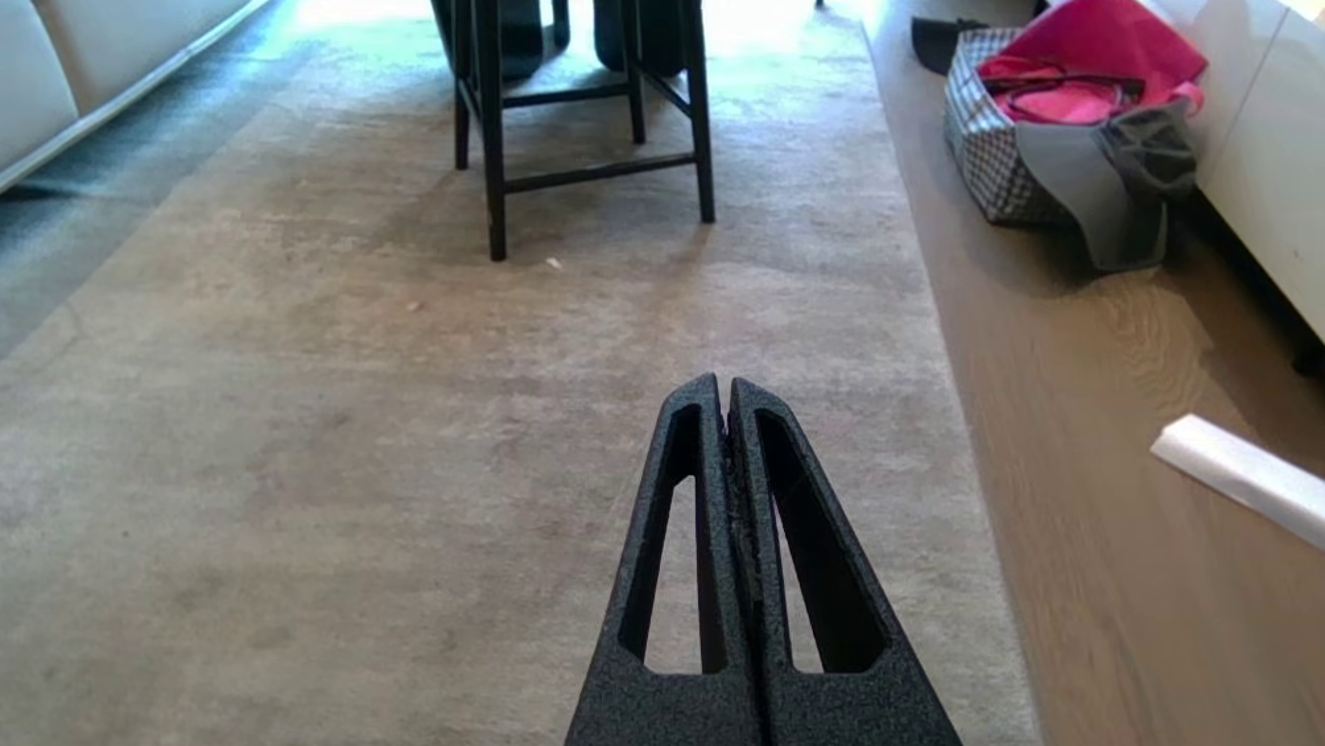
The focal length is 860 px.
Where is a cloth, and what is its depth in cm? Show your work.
Pixel: (1098, 61)
Edges: (984, 63), (1187, 41)
Apparent size = √((1187 - 984)² + (63 - 41)²) = 204 px
Actual size ≈ 36.4 cm
Depth = focal length · actual size / apparent size = 860 · 36.4 / 204 = 153.5 cm
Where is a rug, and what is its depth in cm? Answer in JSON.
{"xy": [223, 437], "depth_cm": 115.2}
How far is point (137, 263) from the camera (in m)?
1.463
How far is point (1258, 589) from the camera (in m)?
0.978
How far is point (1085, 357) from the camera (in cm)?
129.7
